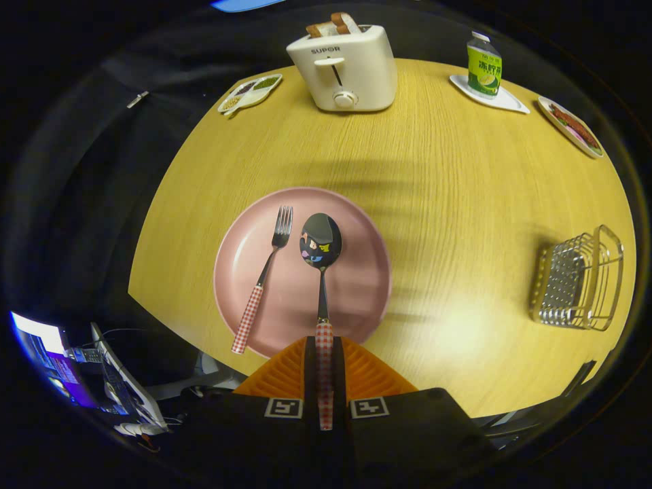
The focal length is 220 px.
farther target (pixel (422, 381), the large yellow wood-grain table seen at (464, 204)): large yellow wood-grain table seen at (464, 204)
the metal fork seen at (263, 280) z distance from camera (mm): 247
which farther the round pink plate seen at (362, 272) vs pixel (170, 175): pixel (170, 175)
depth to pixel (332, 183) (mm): 278
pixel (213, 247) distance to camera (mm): 305
